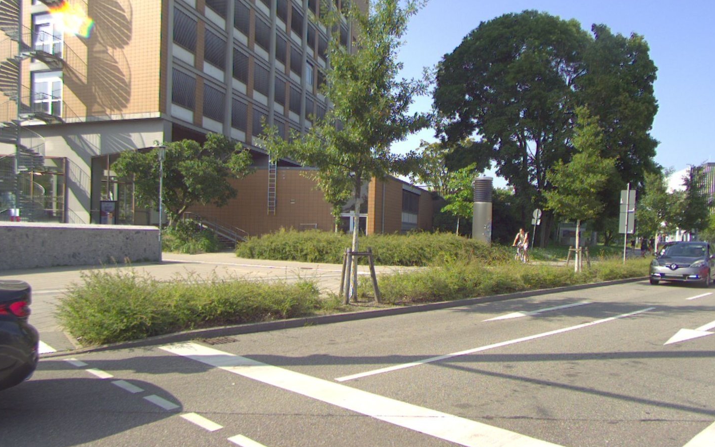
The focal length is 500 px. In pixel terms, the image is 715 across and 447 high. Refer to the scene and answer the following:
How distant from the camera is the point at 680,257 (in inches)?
724

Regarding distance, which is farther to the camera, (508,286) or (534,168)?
(534,168)

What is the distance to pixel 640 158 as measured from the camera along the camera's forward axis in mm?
38854

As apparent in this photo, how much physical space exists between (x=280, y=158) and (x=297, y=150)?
40 cm

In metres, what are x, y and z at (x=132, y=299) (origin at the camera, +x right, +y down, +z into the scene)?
(-3.34, 1.08, 7.21)

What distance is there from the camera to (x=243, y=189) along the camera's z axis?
3178 centimetres

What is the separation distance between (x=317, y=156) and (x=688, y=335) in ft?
23.6

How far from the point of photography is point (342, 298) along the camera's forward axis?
9.74 meters

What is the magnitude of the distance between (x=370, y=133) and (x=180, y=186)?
20.1m

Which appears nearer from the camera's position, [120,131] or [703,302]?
[703,302]

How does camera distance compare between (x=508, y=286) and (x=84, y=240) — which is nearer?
(x=508, y=286)

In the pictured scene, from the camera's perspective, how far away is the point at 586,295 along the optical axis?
1376 centimetres

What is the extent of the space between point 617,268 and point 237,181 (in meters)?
22.0

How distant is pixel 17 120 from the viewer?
93.8ft

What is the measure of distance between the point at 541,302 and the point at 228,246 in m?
20.2

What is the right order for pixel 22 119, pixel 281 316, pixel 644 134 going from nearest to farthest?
pixel 281 316 → pixel 22 119 → pixel 644 134

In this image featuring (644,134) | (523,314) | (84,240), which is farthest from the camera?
(644,134)

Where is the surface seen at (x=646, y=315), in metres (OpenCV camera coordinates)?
(5.81, 1.79, 10.27)

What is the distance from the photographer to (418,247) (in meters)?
22.5

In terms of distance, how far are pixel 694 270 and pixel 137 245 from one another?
1979 cm

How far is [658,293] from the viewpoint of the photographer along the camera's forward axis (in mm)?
14550

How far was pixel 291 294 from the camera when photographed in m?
8.70

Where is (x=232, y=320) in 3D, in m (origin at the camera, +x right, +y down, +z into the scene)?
(-2.09, 1.56, 8.21)
